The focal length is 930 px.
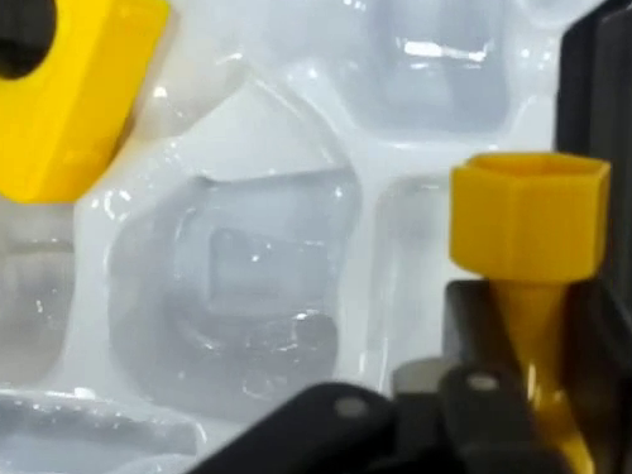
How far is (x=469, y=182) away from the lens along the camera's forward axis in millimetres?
160

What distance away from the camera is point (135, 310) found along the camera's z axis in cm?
23.3

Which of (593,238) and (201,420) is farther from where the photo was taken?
(201,420)

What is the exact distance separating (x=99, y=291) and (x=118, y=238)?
0.01 metres

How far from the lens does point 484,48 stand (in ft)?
0.73

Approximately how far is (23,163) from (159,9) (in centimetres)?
4.8

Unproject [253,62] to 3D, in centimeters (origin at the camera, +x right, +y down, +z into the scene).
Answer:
(-1.5, -4.4, 23.3)

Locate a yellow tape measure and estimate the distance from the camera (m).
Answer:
(66, 79), 0.212 m

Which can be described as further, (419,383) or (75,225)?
(75,225)

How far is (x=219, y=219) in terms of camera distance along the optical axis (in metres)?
0.23

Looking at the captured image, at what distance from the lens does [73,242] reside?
0.821ft

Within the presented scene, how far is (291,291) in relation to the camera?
23.9 cm

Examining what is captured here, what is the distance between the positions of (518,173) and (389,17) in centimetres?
8.4

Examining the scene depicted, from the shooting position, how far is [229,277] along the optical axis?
23.7 cm

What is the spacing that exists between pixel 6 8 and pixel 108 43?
0.03 meters

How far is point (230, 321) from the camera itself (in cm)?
23.7

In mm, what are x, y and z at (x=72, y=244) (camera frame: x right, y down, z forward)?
(-64, 2, 250)

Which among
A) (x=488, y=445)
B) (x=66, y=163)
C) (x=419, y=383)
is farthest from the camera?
(x=66, y=163)
